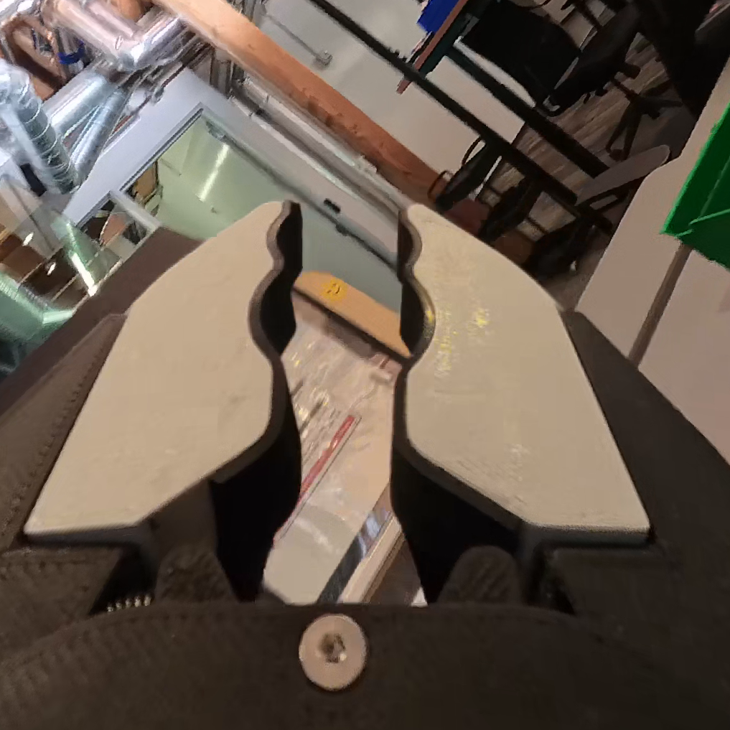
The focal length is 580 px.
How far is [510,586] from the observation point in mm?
64

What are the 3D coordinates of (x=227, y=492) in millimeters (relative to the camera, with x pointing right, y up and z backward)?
(-16, -13, -71)

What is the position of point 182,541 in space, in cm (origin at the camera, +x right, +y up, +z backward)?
(-2.0, -1.8, -6.8)

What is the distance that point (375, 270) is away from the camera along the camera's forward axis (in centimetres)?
471.3

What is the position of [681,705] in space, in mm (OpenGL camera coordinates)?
(25, -26, -54)

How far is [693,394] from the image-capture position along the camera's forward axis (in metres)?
0.527

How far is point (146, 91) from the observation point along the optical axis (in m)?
3.923

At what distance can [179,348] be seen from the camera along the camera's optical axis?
0.284 ft

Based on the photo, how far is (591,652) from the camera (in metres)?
0.057

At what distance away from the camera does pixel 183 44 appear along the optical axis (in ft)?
10.629

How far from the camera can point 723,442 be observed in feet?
1.555

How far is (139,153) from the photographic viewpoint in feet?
12.886
